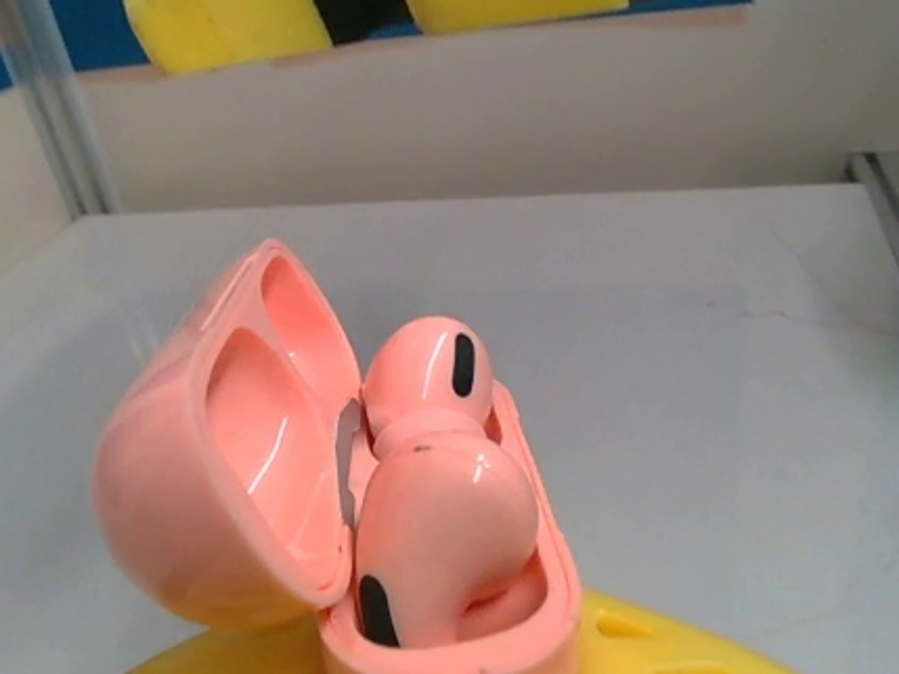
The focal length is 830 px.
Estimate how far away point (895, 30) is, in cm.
61.0
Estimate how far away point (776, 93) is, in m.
0.65
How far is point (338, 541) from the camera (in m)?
0.07
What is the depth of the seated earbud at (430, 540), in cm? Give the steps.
Physical size ≈ 1.5 cm
Edges: (355, 540), (535, 540)
Apparent size = 535 − 355 = 180 px
Depth = focal length × physical size ÷ apparent size = 830 × 1.5 ÷ 180 = 6.9 cm
